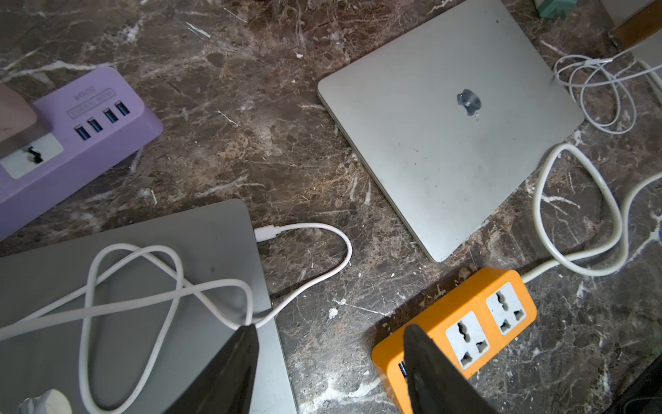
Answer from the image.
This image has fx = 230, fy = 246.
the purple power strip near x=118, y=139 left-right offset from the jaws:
16.5cm to the left
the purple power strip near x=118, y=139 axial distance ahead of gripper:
12.3cm
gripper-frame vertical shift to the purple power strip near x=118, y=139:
5.0cm up
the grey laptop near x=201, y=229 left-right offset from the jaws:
10.4cm to the left
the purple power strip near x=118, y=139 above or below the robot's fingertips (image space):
above
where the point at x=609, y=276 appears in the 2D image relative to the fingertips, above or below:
above
